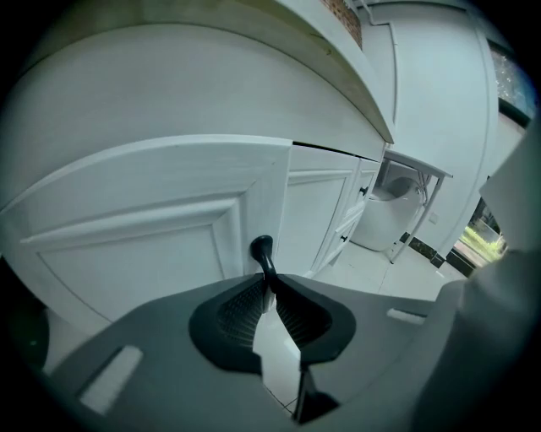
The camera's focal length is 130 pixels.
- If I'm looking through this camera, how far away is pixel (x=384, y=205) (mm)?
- Estimated at 696 mm.
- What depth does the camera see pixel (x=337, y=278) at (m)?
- About 0.692 m from the camera.
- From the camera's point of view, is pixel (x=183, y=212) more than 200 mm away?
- no
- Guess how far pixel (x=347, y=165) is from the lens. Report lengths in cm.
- I'd estimate 23.8 cm.
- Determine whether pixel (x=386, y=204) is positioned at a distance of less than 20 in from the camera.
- no
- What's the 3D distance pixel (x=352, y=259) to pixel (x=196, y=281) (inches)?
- Close to 39.2 in.
